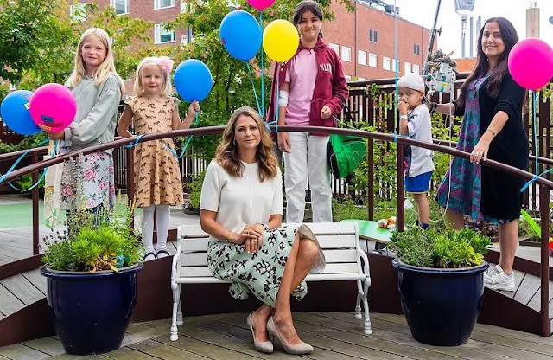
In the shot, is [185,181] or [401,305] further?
[185,181]

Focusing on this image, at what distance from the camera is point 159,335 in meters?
3.27

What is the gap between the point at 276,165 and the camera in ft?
11.0

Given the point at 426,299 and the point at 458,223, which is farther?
the point at 458,223

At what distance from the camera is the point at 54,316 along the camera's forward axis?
9.60ft

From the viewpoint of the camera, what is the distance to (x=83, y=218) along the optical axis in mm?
3172

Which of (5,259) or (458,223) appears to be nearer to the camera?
(458,223)

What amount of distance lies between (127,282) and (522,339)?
1.99 m

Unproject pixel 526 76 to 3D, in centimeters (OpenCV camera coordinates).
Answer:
(127, -52, 316)

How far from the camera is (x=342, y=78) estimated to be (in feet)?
13.2

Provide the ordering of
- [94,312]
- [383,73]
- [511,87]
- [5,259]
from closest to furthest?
[94,312] < [511,87] < [5,259] < [383,73]

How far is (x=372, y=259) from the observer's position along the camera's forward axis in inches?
144

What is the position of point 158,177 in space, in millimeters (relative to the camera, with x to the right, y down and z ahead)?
(-722, -13, 3822)

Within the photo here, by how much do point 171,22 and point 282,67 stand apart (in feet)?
14.9

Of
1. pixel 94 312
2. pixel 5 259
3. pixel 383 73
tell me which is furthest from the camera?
pixel 383 73

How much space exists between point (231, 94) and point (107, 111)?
13.5 feet

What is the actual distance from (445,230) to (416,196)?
0.84 metres

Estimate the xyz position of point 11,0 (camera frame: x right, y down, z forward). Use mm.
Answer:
(-2741, -1856, 6461)

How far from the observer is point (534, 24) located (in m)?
9.24

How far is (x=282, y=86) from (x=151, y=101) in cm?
83

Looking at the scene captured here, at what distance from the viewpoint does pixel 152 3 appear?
1116 inches

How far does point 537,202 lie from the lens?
6.65m

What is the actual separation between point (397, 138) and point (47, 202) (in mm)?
2042
